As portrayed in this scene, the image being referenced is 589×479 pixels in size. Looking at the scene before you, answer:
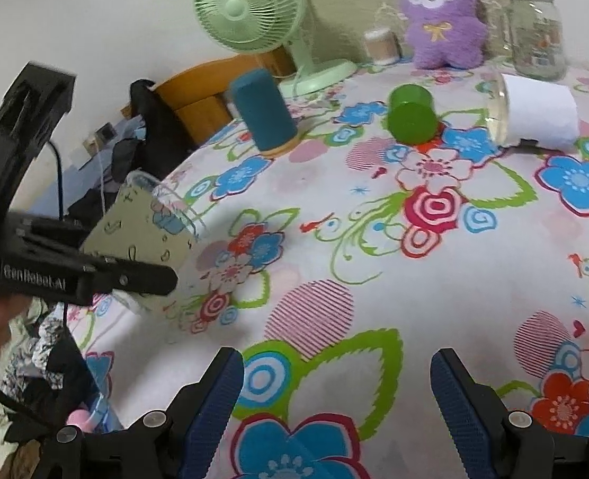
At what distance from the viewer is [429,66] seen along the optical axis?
1.507 feet

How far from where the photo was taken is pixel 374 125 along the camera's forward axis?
363 mm

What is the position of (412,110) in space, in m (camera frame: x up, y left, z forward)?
(0.124, -0.107, 0.276)

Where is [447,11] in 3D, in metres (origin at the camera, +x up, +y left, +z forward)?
(0.365, -0.220, 0.377)

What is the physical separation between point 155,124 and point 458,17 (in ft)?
3.082

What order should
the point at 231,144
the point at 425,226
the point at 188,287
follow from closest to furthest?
1. the point at 425,226
2. the point at 188,287
3. the point at 231,144

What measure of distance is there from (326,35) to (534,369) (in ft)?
2.410

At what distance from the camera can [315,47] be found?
0.666 metres

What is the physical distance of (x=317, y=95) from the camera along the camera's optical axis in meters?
0.546

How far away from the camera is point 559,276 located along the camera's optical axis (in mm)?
142

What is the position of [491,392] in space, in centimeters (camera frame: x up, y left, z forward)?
(-4.4, -5.6, 7.4)

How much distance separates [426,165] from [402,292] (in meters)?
0.136

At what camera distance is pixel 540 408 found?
0.101 meters

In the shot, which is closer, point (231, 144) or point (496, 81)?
point (496, 81)

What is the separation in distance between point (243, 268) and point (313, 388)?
0.128 metres

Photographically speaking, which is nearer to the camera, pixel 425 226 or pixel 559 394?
pixel 559 394

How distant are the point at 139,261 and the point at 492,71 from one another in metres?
0.521

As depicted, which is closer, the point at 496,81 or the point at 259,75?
the point at 496,81

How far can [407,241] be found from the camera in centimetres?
21.2

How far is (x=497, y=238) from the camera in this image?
7.12 inches

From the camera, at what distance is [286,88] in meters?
0.611

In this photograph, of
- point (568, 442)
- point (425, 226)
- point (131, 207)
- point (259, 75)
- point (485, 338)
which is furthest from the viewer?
point (259, 75)

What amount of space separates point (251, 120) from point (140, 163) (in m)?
0.795
